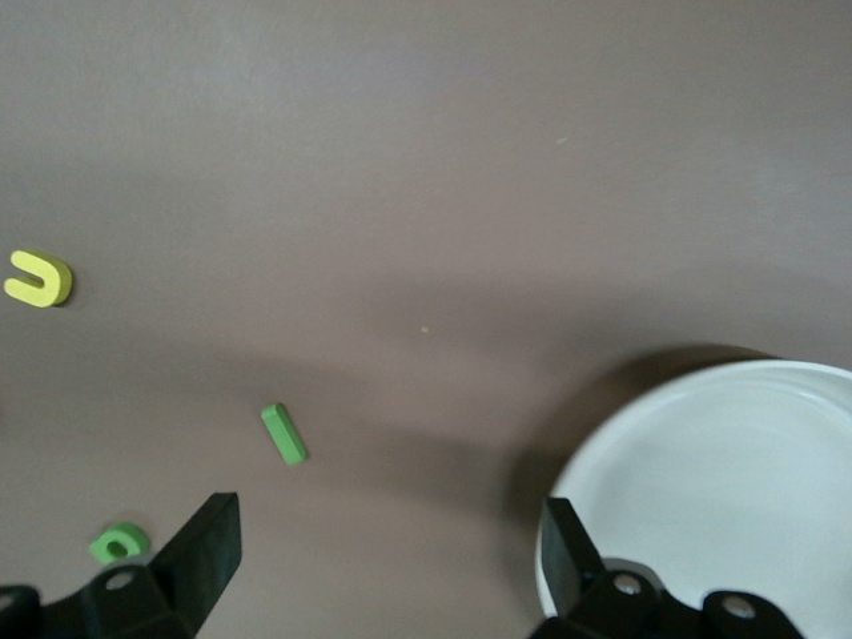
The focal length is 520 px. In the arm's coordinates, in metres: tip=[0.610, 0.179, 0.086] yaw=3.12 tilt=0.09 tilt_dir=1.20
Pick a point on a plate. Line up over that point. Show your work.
Plate: pixel (714, 482)
Going straight down, the gripper lands at: (411, 404)
Error right in the picture ≈ 0.152 m
Error up in the picture ≈ -0.043 m
Picture right, in the arm's axes = (cos(yaw), sin(yaw)) = (cos(3.12), sin(3.12)) = (-1.000, 0.022)
Picture up, in the arm's axes = (-sin(yaw), cos(yaw)) = (-0.022, -1.000)
Move = error right × picture right + error up × picture up = 0.152 × (-1.000, 0.022) + (-0.043) × (-0.022, -1.000) = (-0.151, 0.046) m
Target = tip + move = (0.610, 0.179) + (-0.151, 0.046) = (0.459, 0.225) m
Length of the move = √((-0.151)² + 0.046²) = 0.158 m
Already lined up (within 0.02 m)? 0.158 ≥ 0.02, so no
